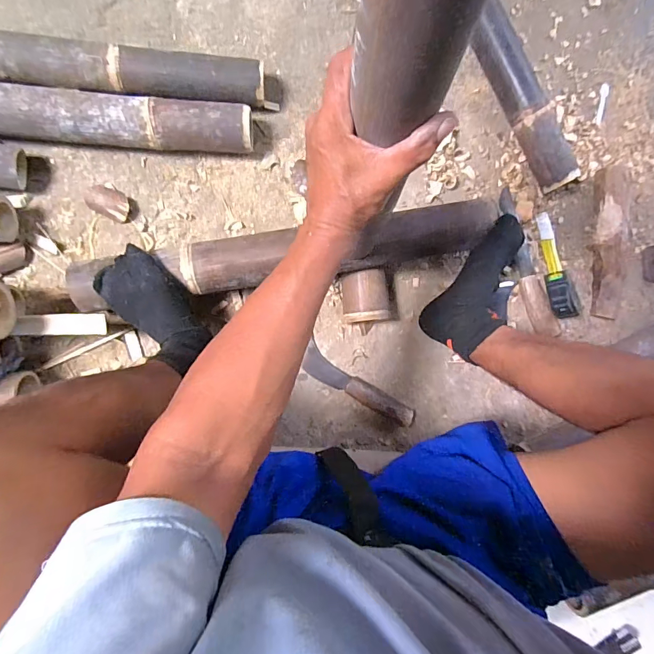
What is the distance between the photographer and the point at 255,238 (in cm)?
60.4

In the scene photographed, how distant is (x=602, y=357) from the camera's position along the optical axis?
451 mm

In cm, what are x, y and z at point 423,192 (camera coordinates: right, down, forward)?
(17.7, -24.8, 73.0)

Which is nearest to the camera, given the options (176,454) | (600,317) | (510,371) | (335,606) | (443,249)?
(335,606)

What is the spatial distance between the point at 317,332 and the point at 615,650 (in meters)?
0.739

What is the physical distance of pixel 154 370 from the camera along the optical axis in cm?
47.9

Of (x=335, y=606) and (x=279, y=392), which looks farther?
(x=279, y=392)

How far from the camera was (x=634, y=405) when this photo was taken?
0.412m

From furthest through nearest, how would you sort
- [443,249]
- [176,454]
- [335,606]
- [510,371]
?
[443,249], [510,371], [176,454], [335,606]

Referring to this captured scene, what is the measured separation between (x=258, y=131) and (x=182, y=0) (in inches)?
9.44

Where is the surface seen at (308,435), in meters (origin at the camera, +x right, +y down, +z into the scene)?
(-0.033, 0.191, 0.697)

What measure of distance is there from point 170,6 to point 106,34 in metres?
0.115

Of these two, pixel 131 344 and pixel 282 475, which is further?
pixel 131 344

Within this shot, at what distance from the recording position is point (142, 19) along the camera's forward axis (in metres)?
0.657

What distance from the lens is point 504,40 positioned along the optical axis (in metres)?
0.674

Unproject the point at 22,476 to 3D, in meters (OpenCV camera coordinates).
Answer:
(-0.202, 0.099, 0.263)

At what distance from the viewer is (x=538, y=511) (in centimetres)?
40.1

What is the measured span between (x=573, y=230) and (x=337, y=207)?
649 mm

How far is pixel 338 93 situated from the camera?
0.291 meters

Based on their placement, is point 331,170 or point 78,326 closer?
point 331,170

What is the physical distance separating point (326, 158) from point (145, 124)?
428 mm

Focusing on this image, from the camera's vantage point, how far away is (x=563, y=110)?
75.6 centimetres

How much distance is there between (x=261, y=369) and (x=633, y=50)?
3.269ft
